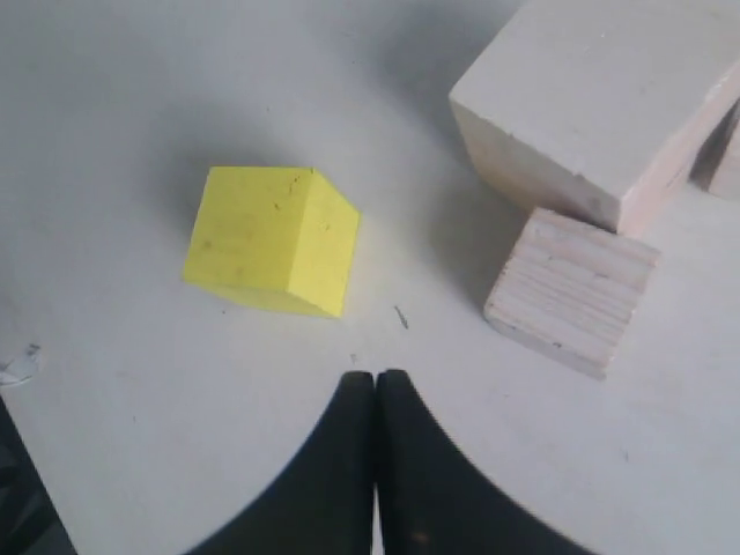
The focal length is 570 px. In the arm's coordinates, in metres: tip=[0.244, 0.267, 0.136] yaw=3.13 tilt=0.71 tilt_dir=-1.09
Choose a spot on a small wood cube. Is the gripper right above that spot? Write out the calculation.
Small wood cube: at (569, 288)
Spot straight below the gripper: (494, 411)
Error right in the image ~ 0.037 m
Error up in the image ~ 0.046 m
Image right, in the arm's axes = (cos(yaw), sin(yaw)) = (cos(3.13), sin(3.13)) = (-1.000, 0.012)
Image up, in the arm's axes = (-sin(yaw), cos(yaw)) = (-0.012, -1.000)
Move = error right * image right + error up * image up = 0.037 * (-1.000, 0.012) + 0.046 * (-0.012, -1.000) = (-0.038, -0.046) m
Goal = tip + move = (0.244, 0.267) + (-0.038, -0.046) = (0.206, 0.221) m
Distance to move = sqrt((-0.038)**2 + (-0.046)**2) = 0.060 m
Lined up (within 0.02 m)? 0.060 >= 0.02, so no
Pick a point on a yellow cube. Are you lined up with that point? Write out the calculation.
Yellow cube: at (275, 230)
Spot straight below the gripper: (494, 411)
Error right in the image ~ -0.089 m
Error up in the image ~ 0.079 m
Image right, in the arm's axes = (cos(yaw), sin(yaw)) = (cos(3.13), sin(3.13)) = (-1.000, 0.012)
Image up, in the arm's axes = (-sin(yaw), cos(yaw)) = (-0.012, -1.000)
Move = error right * image right + error up * image up = -0.089 * (-1.000, 0.012) + 0.079 * (-0.012, -1.000) = (0.088, -0.080) m
Goal = tip + move = (0.244, 0.267) + (0.088, -0.080) = (0.332, 0.187) m
Distance to move = sqrt(0.088**2 + (-0.080)**2) = 0.119 m
Lined up (within 0.02 m)? 0.119 >= 0.02, so no
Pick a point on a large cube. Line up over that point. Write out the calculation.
Large cube: at (592, 101)
Spot straight below the gripper: (494, 411)
Error right in the image ~ 0.051 m
Error up in the image ~ 0.110 m
Image right, in the arm's axes = (cos(yaw), sin(yaw)) = (cos(3.13), sin(3.13)) = (-1.000, 0.012)
Image up, in the arm's axes = (-sin(yaw), cos(yaw)) = (-0.012, -1.000)
Move = error right * image right + error up * image up = 0.051 * (-1.000, 0.012) + 0.110 * (-0.012, -1.000) = (-0.052, -0.109) m
Goal = tip + move = (0.244, 0.267) + (-0.052, -0.109) = (0.192, 0.158) m
Distance to move = sqrt((-0.052)**2 + (-0.109)**2) = 0.121 m
Already lined up (within 0.02 m)? 0.121 >= 0.02, so no
